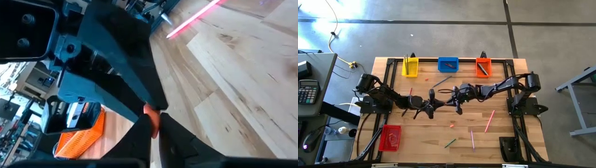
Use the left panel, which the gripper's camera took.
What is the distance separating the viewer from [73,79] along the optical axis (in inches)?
6.32

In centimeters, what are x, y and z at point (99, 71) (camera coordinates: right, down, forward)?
(-4.7, -1.1, 17.3)

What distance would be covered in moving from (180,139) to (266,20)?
241mm

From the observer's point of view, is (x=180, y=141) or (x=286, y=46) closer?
(x=180, y=141)

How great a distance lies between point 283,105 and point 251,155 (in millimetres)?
54

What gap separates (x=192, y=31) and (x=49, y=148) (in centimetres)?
318.8

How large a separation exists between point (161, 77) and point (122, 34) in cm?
24.6

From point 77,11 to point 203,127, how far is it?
185 millimetres

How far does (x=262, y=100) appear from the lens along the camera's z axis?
0.622 feet

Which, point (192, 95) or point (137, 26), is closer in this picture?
point (137, 26)

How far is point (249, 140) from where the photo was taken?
0.178m

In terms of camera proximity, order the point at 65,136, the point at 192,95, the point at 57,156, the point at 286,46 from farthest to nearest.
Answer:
the point at 65,136 → the point at 57,156 → the point at 192,95 → the point at 286,46

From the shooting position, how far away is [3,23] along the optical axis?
12.6cm

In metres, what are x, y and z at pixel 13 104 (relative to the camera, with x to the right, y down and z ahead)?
(-2.793, 0.415, 3.615)

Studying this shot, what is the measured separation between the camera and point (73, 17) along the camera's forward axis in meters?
0.153

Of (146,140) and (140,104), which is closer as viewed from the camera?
(146,140)

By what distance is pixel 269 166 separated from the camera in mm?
36

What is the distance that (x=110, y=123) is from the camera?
447 millimetres

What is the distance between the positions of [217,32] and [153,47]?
0.212 m

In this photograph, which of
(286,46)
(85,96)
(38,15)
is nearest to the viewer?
(38,15)

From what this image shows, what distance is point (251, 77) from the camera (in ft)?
0.701

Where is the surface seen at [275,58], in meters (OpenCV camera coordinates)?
(0.134, -0.028, 0.204)

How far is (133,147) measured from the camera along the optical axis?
0.064 m
